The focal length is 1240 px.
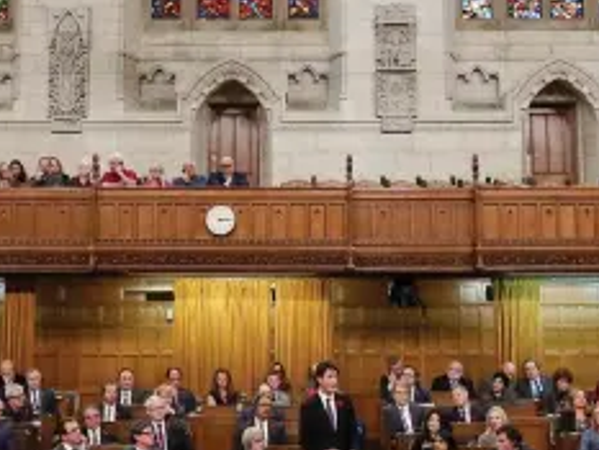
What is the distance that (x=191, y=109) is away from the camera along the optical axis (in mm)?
15554

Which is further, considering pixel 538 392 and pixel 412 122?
pixel 412 122

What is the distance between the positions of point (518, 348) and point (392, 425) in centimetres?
364

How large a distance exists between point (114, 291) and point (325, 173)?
3.07 meters

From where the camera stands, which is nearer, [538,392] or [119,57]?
[538,392]

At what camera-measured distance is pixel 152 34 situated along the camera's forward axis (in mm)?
16001

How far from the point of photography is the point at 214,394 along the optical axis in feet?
39.9

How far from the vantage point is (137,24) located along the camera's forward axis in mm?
15908

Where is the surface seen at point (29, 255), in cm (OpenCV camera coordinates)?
(-289, 32, 1313)

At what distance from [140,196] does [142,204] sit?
0.09 m

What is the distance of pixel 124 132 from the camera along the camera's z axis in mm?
15365

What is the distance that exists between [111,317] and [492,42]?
602cm

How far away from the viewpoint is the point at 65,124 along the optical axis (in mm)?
15208

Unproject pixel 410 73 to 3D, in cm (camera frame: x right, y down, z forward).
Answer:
(137, -190, 1535)

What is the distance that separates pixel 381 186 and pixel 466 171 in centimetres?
216

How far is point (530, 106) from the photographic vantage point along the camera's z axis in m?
16.3

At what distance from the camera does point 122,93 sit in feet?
50.5

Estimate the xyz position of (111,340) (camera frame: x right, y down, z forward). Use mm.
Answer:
(-2128, 1300, 14008)

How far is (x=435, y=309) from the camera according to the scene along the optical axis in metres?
14.4

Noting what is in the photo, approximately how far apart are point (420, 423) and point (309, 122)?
5533 mm
